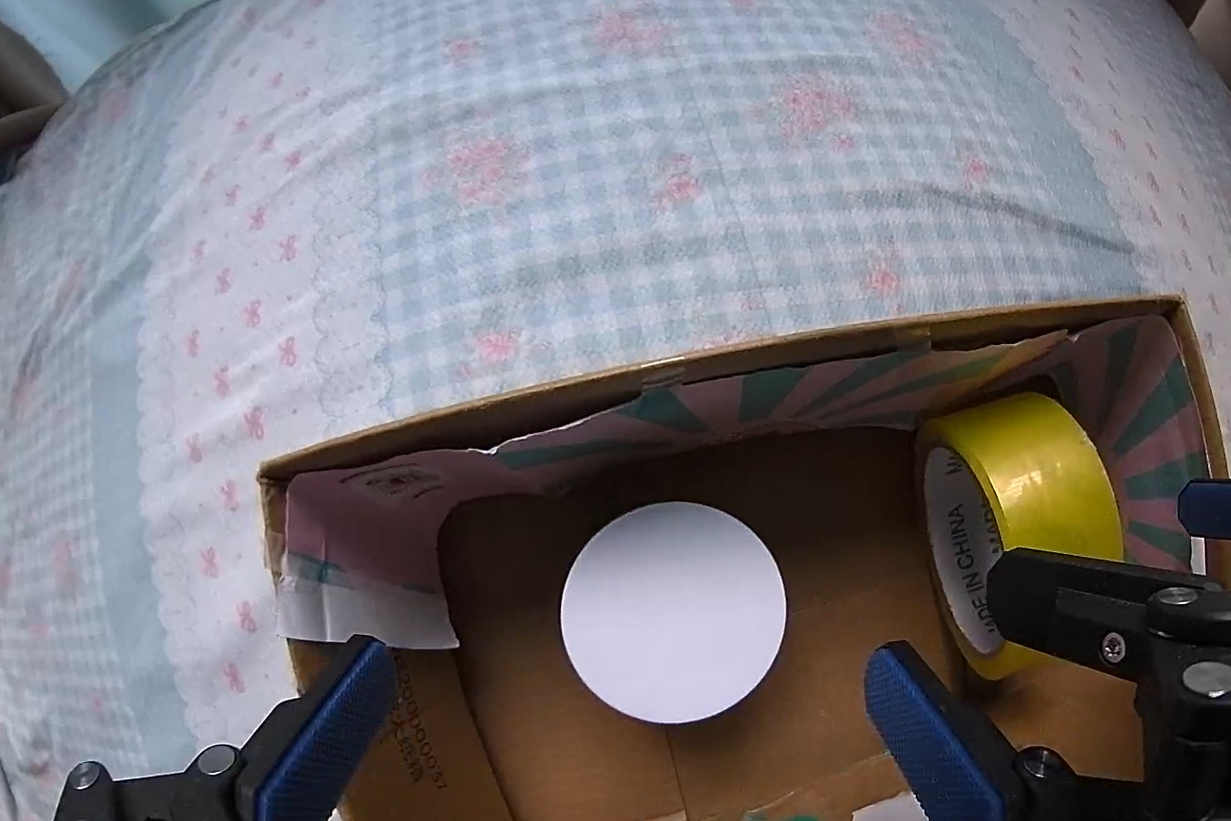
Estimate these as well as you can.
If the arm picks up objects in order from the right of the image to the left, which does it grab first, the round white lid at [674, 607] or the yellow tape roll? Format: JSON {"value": "the yellow tape roll"}
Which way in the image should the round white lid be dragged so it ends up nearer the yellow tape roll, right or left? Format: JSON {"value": "right"}
